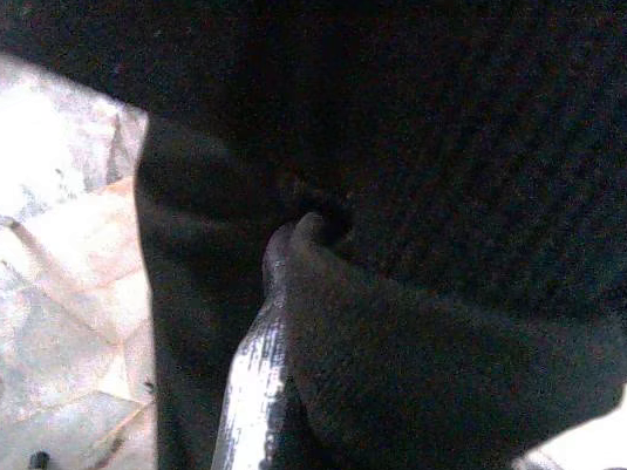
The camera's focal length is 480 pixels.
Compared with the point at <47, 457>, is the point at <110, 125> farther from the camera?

yep

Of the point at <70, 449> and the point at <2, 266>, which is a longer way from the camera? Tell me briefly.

the point at <2, 266>

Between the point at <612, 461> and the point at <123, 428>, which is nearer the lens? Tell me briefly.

The point at <612, 461> is in front.

